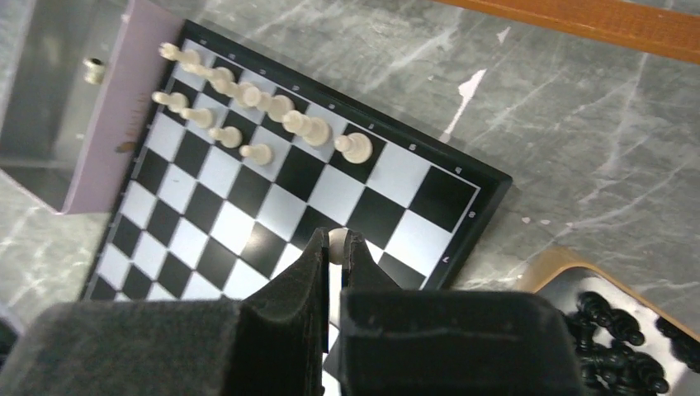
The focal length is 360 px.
the surface at (133, 44) → the surface at (484, 202) length: 11 inches.
estimated depth of the surface at (673, 350): 8 inches.
the surface at (347, 32) range from camera: 10 inches.
front-most of the surface at (66, 364), the surface at (300, 216): The surface at (66, 364).
the surface at (133, 44) distance to camera: 11 inches.
the surface at (484, 202) compared to the surface at (107, 264), nearer: The surface at (484, 202).
direct distance the surface at (300, 216)–the surface at (673, 350): 9 inches.
